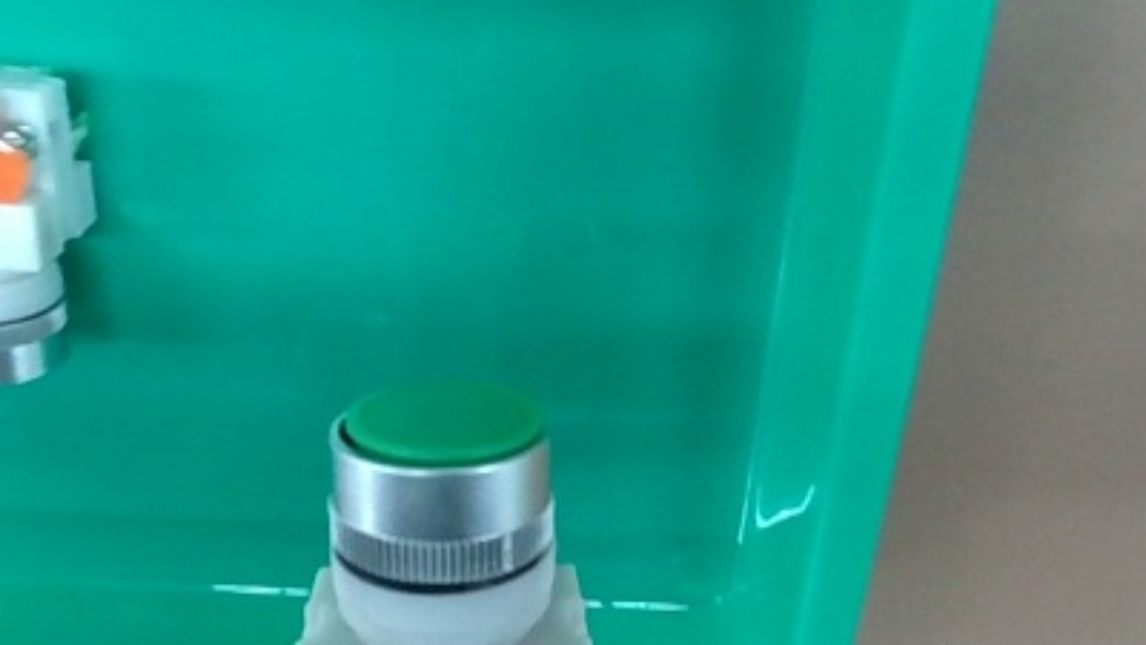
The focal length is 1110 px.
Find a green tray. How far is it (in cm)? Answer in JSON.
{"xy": [517, 15], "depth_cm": 21.9}
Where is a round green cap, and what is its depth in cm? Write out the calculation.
Location: (428, 422)
Opposite edges: (342, 424), (542, 424)
Span in the image = 542 − 342 = 200 px
True span ≈ 2.4 cm
Depth = focal length × true span / span in the image = 1110 × 2.4 / 200 = 13.3 cm
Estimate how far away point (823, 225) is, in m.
0.224
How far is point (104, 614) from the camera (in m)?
0.289
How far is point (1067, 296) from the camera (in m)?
0.244
